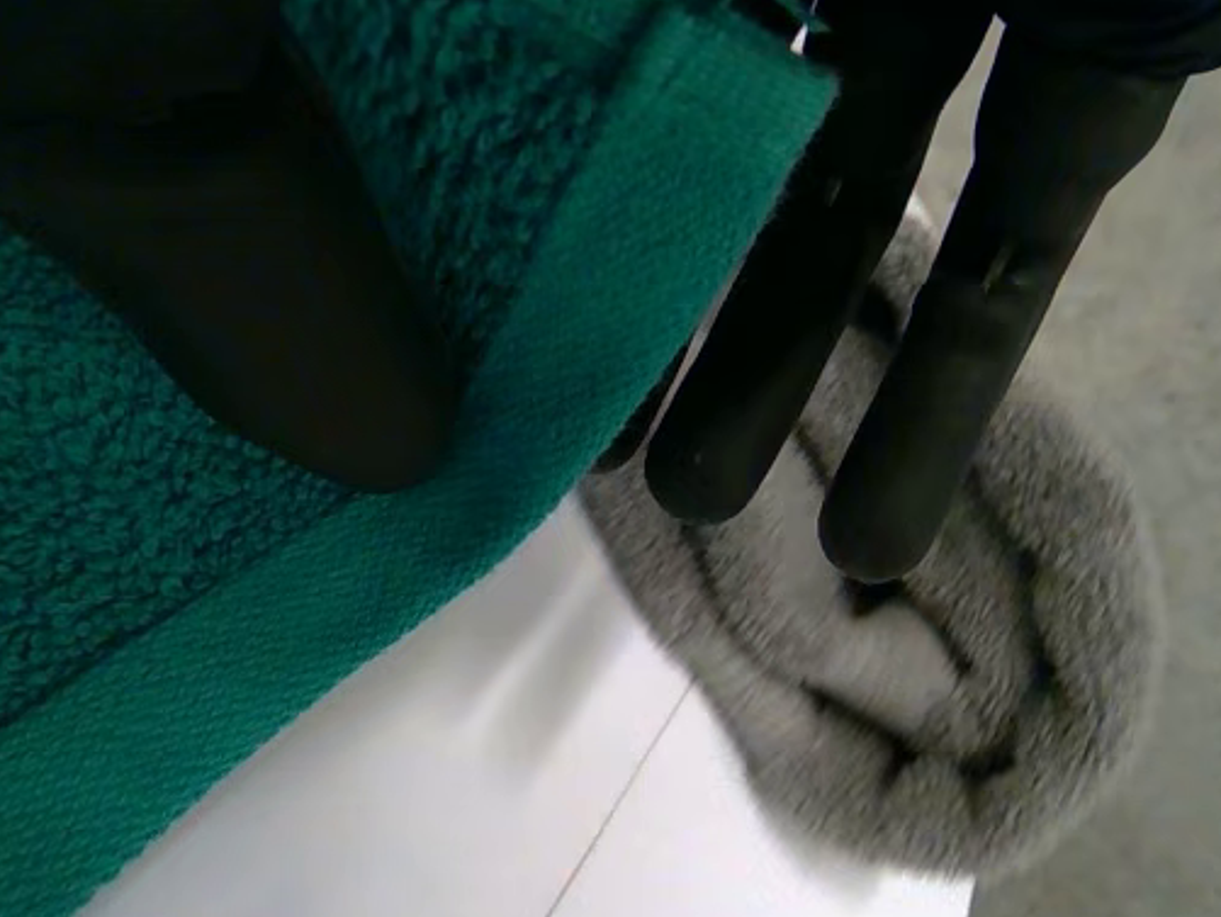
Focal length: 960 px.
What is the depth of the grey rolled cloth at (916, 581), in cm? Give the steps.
Real size ≈ 10.4 cm
Edges: (724, 728), (1089, 449)
Apparent size = √((1089 - 724)² + (728 - 449)²) = 459 px
Distance from the camera = focal length · real size / apparent size = 960 · 10.4 / 459 = 21.8 cm
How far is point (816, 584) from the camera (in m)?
0.230
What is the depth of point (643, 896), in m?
0.199
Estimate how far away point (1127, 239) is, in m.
0.541
